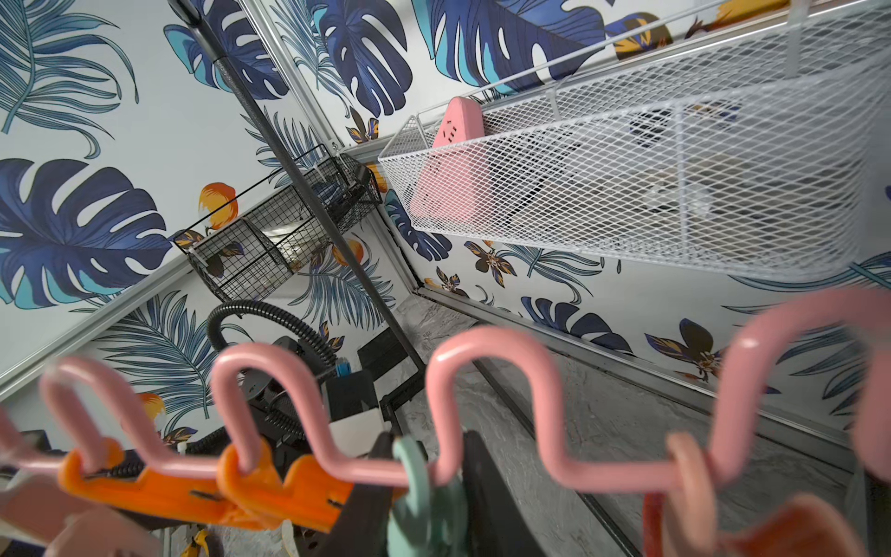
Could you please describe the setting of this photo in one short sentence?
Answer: It is an enclosed space with white walls covered in a tropical leaf pattern and fitted with wire baskets.
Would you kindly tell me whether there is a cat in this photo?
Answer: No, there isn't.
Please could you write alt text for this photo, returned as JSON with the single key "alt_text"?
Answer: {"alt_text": "A wavy pink rail with colourful clips in front of leaf-patterned walls, wire baskets and black equipment."}
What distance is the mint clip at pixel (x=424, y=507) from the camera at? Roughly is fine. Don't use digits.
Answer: Seven centimetres
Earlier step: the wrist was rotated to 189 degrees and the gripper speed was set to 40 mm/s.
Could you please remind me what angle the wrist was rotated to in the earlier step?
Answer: 189 degrees
